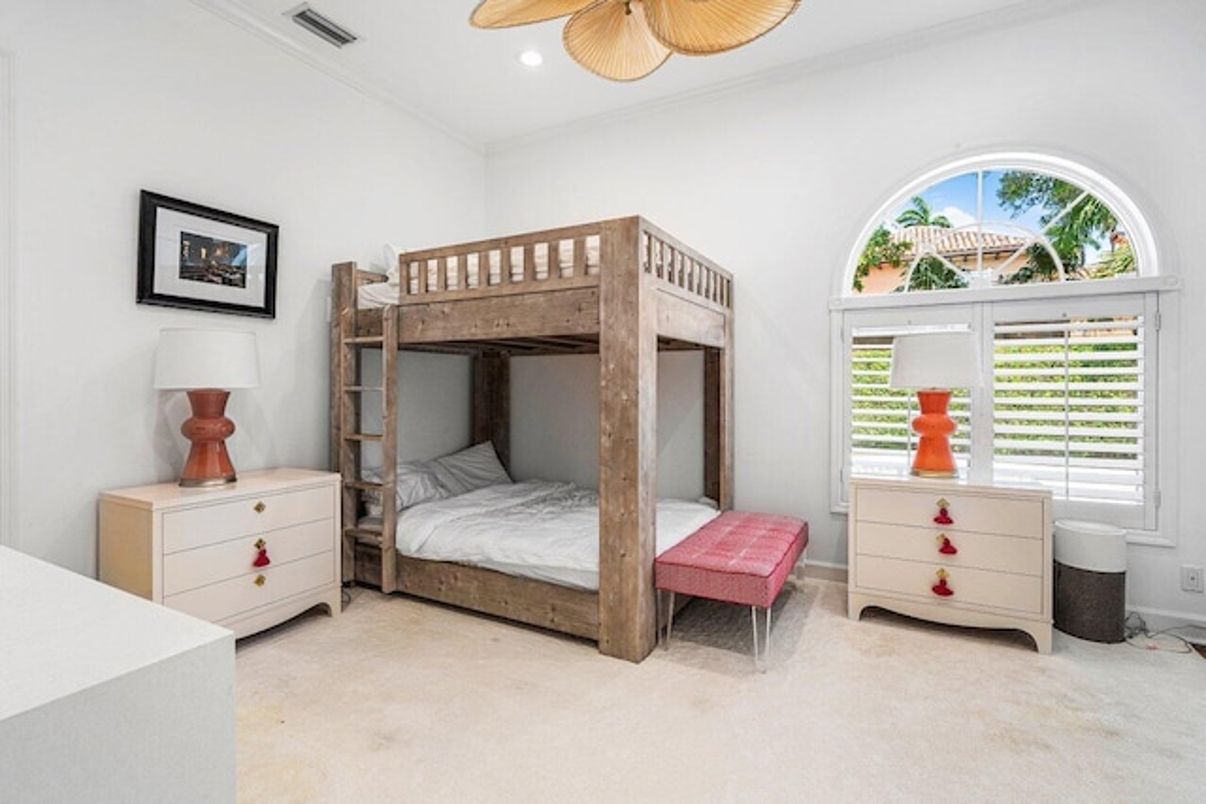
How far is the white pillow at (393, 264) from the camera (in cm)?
354.1
